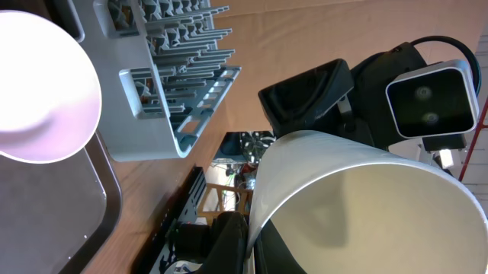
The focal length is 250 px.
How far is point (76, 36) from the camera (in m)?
0.259
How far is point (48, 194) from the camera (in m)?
0.252
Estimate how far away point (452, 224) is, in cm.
9.7
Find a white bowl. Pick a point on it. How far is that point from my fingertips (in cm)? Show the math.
Where the fingertips would meet: pixel (243, 225), depth ≈ 9.5 cm
White bowl: pixel (49, 86), depth ≈ 24.2 cm
Ahead = object depth - fingertip depth = 24.2 - 9.5 = 14.7 cm
Right of the fingertips ≈ -19.3 cm
Down from the fingertips ≈ -8.4 cm
Straight-line distance = √(ahead² + right² + down²) = √(14.7² + (-19.3)² + (-8.4)²) = 25.7 cm
